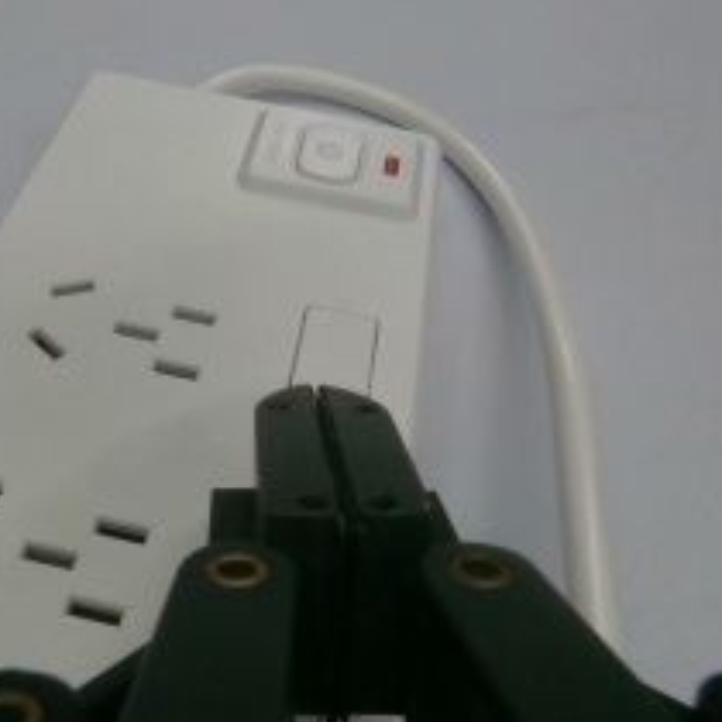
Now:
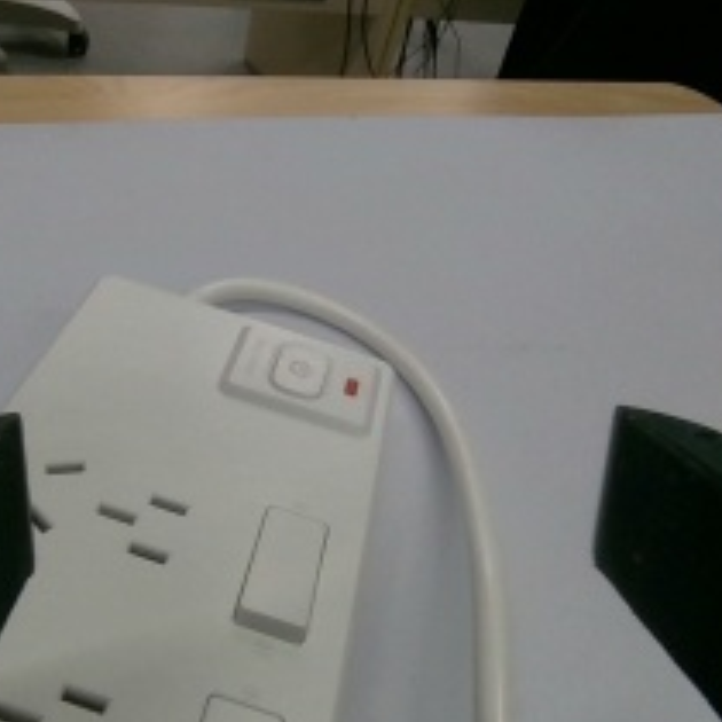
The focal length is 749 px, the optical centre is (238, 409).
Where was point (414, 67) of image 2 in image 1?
out of view
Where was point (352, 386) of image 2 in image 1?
[392, 165]
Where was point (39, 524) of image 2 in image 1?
[50, 350]
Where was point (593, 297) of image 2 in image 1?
[668, 43]
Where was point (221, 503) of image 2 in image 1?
[253, 308]
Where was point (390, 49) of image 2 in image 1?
out of view
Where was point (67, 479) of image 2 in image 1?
[75, 300]
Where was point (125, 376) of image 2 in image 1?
[129, 181]
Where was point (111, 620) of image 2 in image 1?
[142, 445]
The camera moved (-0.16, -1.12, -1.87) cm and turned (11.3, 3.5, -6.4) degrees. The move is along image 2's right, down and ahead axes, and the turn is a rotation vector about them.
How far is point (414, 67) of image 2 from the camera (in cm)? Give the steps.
Match in image 1: out of view, so can't triangulate
Estimated depth: about 165.2 cm
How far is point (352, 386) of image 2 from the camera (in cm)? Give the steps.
Match in image 1: (392, 165)
Lens distortion: small
Corrected for the turn = (392, 165) rotated by (-11.3, -3.5, 6.4) degrees = (356, 337)
Shift in y = 337 - 386 = -49 px
Pixels from centre = 337 - 409 = -72 px
Depth = (focal length * move down - pixels from centre * move ahead) / shift = (749 * (-1.12) - (-72) * (-1.87)) / (-49) = (-838.88 - 134.64) / (-49) = -973.52 / (-49) = 19.9 cm
